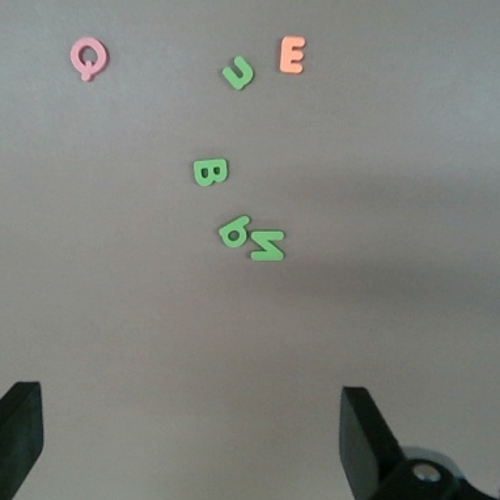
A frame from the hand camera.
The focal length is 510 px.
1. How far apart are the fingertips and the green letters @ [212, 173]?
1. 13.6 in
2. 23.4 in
1
